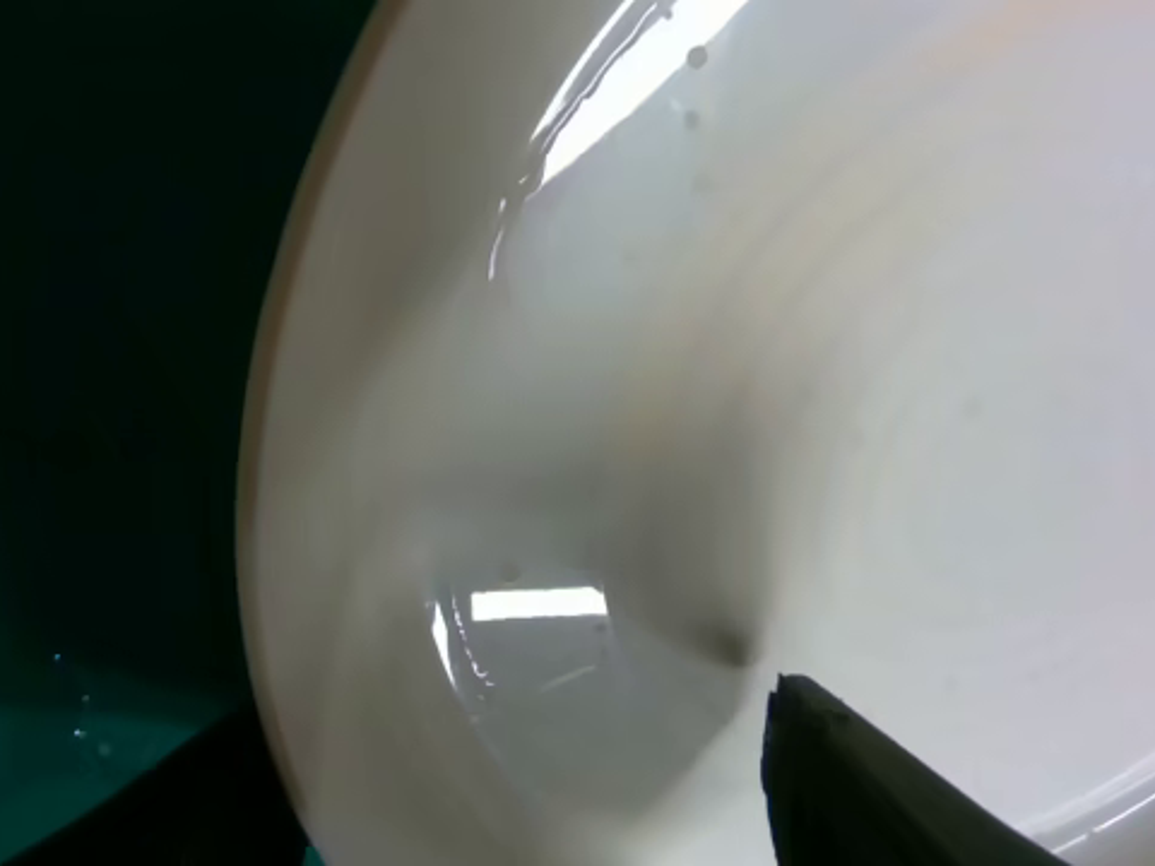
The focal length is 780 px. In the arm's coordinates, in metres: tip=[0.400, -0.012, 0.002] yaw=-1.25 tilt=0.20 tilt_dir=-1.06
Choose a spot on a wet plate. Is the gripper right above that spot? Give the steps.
Wet plate: pixel (927, 383)
Going straight down, the gripper lands at: (534, 703)
Error right in the picture ≈ 0.053 m
Error up in the picture ≈ 0.036 m
Picture right, in the arm's axes = (cos(yaw), sin(yaw)) = (cos(-1.25), sin(-1.25)) = (0.315, -0.949)
Picture up, in the arm's axes = (-sin(yaw), cos(yaw)) = (0.949, 0.315)
Move = error right · picture right + error up · picture up = 0.053 · (0.315, -0.949) + 0.036 · (0.949, 0.315) = (0.051, -0.039) m
Goal = tip + move = (0.400, -0.012) + (0.051, -0.039) = (0.451, -0.051) m
Distance to move = √(0.051² + (-0.039)²) = 0.064 m
Lined up (within 0.02 m)? 0.064 ≥ 0.02, so no
